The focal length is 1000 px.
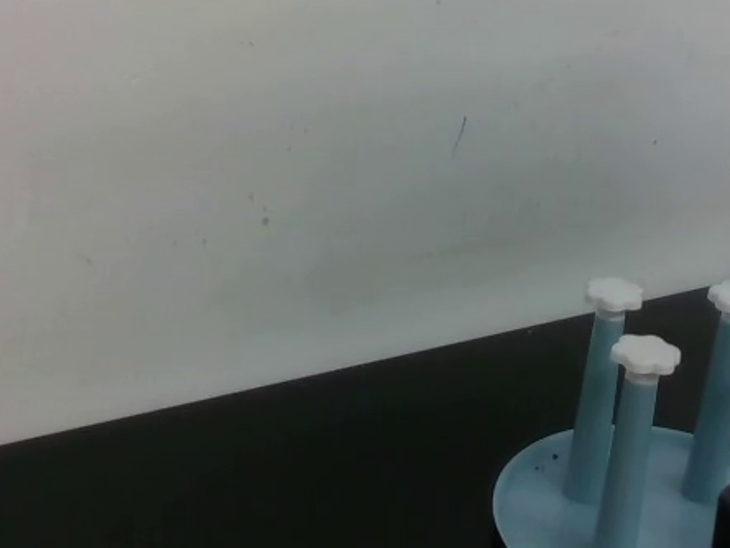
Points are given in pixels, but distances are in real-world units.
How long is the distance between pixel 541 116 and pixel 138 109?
0.893ft

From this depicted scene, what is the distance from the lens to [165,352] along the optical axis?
61.9 cm

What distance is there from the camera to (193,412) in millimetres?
629

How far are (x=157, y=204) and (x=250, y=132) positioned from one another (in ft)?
0.223

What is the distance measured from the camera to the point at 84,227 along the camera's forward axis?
565 millimetres

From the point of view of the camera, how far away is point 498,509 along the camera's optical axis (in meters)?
0.531

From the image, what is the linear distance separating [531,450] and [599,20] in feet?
0.952

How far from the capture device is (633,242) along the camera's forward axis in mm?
766

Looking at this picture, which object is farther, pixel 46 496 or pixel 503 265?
pixel 503 265

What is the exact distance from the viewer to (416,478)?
57.6 cm

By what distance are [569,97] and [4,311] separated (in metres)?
0.384

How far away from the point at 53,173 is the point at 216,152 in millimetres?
89

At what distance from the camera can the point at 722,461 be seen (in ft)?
1.748

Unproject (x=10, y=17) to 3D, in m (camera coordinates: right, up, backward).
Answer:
(-0.173, 0.125, -0.506)

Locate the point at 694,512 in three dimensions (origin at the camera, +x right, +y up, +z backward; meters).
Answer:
(0.180, -0.130, -0.538)

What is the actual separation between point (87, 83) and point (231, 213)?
112 mm

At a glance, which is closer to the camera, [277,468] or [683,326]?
[277,468]

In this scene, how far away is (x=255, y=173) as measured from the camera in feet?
1.963

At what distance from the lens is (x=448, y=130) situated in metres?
0.647

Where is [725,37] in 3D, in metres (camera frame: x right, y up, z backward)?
(0.262, 0.172, -0.723)
